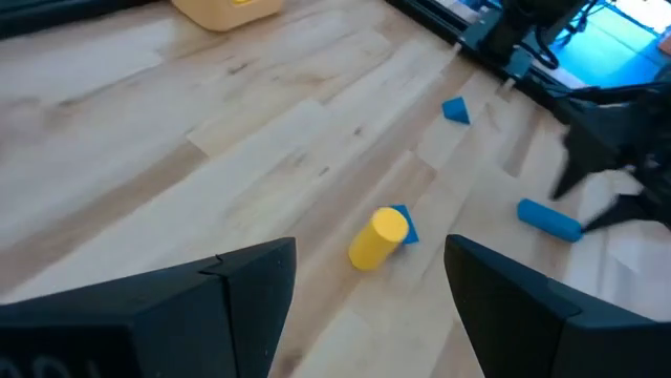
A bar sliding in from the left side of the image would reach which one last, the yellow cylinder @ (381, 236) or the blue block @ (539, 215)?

the blue block

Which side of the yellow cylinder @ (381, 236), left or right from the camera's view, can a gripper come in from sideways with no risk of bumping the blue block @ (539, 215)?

left

